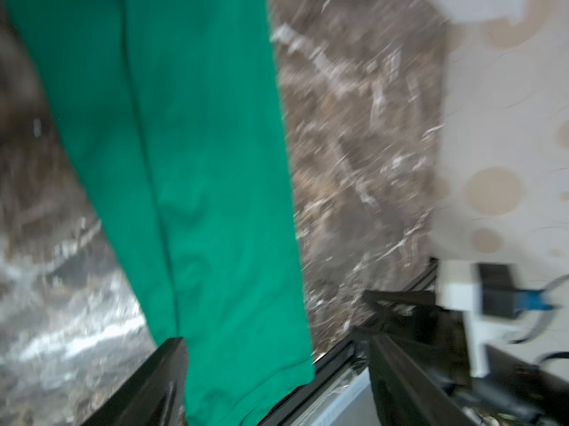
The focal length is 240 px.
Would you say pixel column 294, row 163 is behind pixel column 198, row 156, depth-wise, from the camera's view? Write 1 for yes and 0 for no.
1
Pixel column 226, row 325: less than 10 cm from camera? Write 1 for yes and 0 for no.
0
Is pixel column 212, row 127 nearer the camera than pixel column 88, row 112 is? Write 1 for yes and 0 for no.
0
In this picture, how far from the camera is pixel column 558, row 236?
Maybe 51.0 cm.
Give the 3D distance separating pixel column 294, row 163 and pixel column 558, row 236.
Straight line: 61.0 cm.
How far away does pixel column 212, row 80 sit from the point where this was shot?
19.2 cm.
